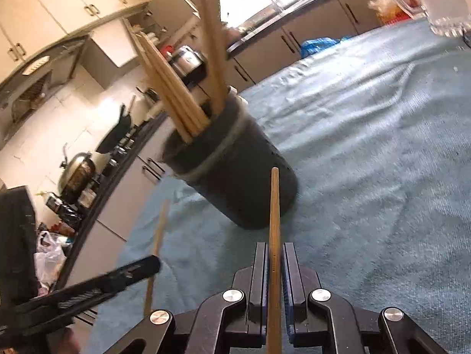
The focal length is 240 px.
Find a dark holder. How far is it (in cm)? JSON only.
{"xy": [229, 163], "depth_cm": 15.9}
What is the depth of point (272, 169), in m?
0.168
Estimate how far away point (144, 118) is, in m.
1.619
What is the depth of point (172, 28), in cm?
161.1
